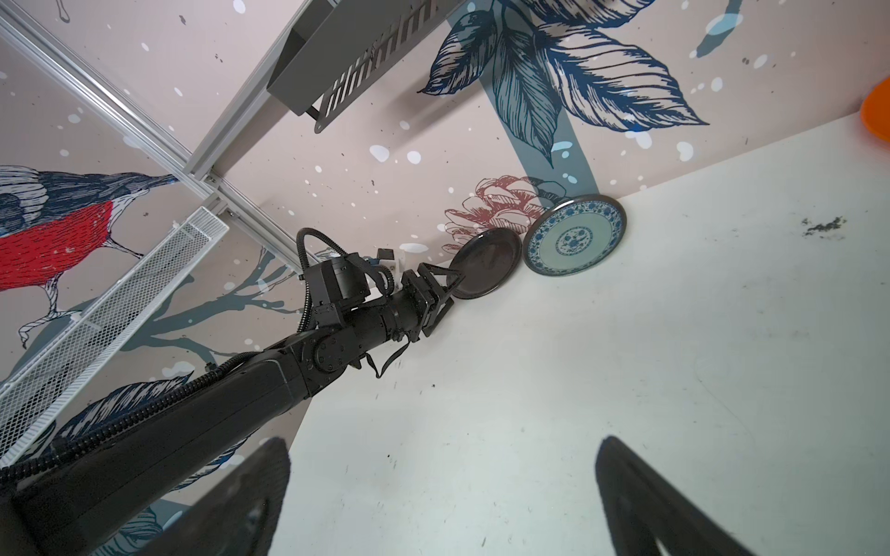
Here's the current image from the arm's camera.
lateral correction for the blue-patterned plate at pixel (573, 241): 0.201 m right
